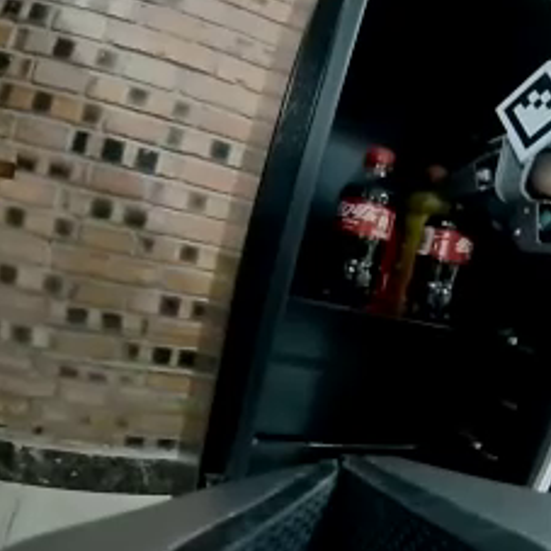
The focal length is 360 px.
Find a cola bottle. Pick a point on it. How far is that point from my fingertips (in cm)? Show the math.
Where the fingertips would meet: pixel (352, 444), depth ≈ 11.0 cm
Cola bottle: pixel (367, 207), depth ≈ 34.6 cm
Ahead = object depth − fingertip depth = 34.6 − 11.0 = 23.6 cm
Right of the fingertips ≈ 3.1 cm
Down from the fingertips ≈ -11.9 cm
Total distance = √(ahead² + right² + down²) = √(23.6² + 3.1² + (-11.9)²) = 26.6 cm
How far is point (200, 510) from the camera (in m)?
0.08
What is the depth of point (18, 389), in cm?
66.2
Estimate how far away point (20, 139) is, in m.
0.60
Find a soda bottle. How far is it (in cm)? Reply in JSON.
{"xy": [445, 251], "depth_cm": 39.3}
